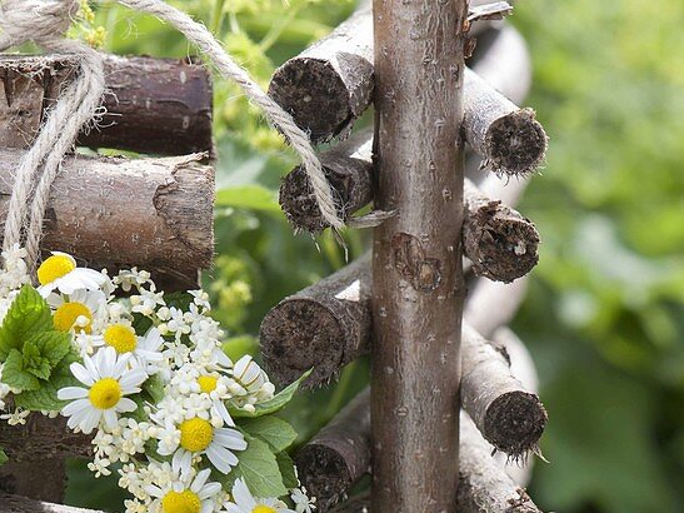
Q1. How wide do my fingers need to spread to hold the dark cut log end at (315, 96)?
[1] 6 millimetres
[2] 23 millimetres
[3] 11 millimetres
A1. [2] 23 millimetres

